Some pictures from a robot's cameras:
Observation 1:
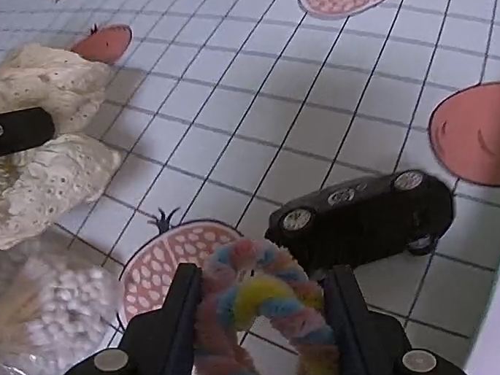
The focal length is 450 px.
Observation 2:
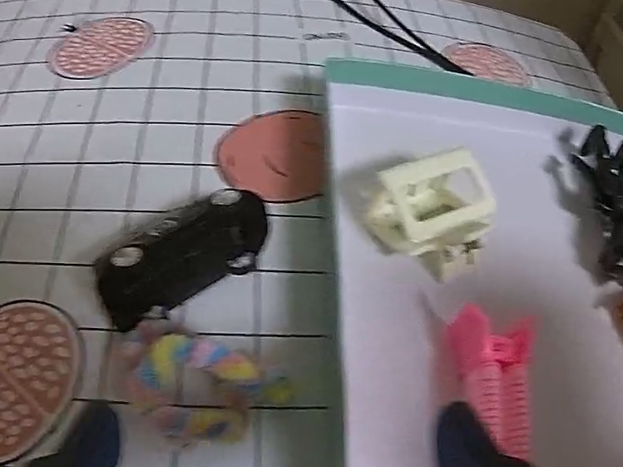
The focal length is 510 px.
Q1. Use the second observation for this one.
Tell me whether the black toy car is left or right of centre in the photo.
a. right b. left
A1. b

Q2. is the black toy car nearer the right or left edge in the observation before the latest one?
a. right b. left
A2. a

